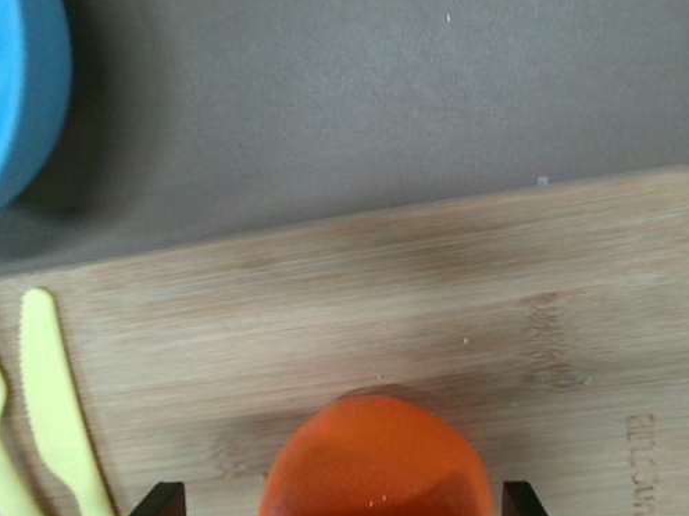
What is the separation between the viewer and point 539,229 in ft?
0.568

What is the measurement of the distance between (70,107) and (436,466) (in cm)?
17.4

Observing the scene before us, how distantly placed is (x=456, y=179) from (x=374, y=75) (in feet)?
0.146

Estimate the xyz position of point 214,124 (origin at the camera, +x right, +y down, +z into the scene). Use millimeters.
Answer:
(-45, -46, 194)

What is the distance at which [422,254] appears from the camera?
0.180 meters

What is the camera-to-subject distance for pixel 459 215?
176 mm

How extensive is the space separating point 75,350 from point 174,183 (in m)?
0.072

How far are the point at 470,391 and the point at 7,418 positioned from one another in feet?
0.575

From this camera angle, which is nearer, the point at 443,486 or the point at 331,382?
the point at 443,486

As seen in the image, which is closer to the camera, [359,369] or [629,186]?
[629,186]

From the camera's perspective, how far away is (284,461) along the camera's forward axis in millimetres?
166

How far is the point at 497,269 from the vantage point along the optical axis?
0.177 metres

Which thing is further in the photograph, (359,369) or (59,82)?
(359,369)

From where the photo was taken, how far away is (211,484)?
207 millimetres

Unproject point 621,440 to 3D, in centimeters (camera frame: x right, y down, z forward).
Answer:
(10.0, 6.6, 18.3)

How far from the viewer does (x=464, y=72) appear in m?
0.180

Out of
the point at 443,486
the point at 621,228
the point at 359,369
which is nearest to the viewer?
the point at 443,486

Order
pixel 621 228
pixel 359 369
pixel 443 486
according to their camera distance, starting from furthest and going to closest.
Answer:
pixel 359 369, pixel 621 228, pixel 443 486

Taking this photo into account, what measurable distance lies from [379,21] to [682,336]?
147 mm

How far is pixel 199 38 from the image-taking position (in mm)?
189

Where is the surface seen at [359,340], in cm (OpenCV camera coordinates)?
(0.5, 2.9, 18.8)

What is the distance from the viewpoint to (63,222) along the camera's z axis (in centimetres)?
20.7

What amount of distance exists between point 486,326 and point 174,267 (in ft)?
0.363
